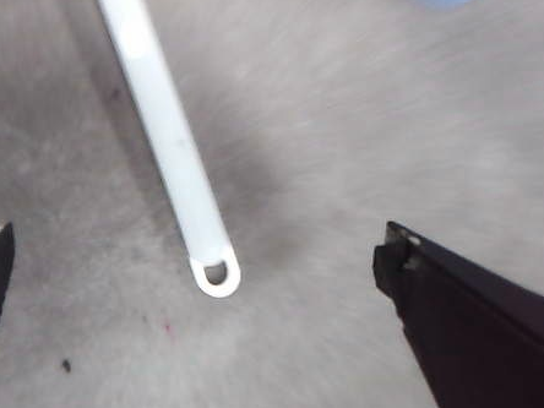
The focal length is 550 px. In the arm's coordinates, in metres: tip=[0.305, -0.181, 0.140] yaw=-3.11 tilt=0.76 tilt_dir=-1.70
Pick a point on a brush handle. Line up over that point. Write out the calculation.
Brush handle: pixel (159, 124)
Going straight down, the gripper lands at: (158, 311)
Gap right in the picture ≈ -0.002 m
Gap up in the picture ≈ 0.083 m
Picture right, in the arm's axes = (cos(yaw), sin(yaw)) = (cos(-3.11), sin(-3.11)) = (-1.000, -0.032)
Picture up, in the arm's axes = (-sin(yaw), cos(yaw)) = (0.032, -1.000)
Move = gap right × picture right + gap up × picture up = -0.002 × (-1.000, -0.032) + 0.083 × (0.032, -1.000) = (0.005, -0.083) m
Goal = tip + move = (0.305, -0.181) + (0.005, -0.083) = (0.310, -0.264) m
Distance to move = √(0.005² + (-0.083)²) = 0.083 m
Already lined up (within 0.02 m)? 0.083 ≥ 0.02, so no
